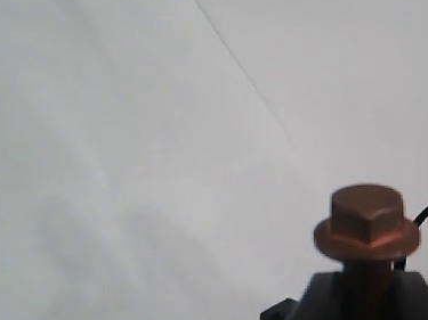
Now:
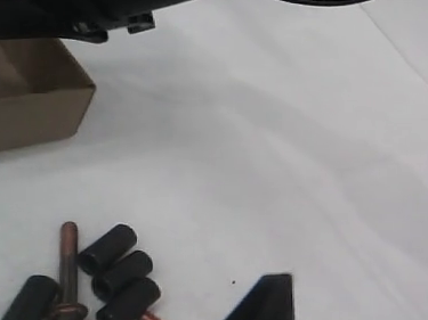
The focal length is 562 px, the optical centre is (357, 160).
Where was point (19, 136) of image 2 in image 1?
out of view
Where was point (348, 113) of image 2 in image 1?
[162, 102]
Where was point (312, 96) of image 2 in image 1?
[117, 74]
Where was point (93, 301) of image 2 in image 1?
out of view
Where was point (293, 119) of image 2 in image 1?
[90, 100]
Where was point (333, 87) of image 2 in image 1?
[145, 67]
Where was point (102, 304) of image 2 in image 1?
out of view
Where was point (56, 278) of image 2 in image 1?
out of view
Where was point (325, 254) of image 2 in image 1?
[123, 289]
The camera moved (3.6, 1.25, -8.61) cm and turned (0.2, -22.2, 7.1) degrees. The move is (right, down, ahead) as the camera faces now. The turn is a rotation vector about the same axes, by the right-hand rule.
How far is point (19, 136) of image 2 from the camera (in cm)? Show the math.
Same point in image 1: out of view, so can't triangulate
Estimated depth ≈ 36.1 cm
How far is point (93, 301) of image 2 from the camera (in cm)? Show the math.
Same point in image 1: out of view, so can't triangulate
Estimated depth ≈ 33.1 cm
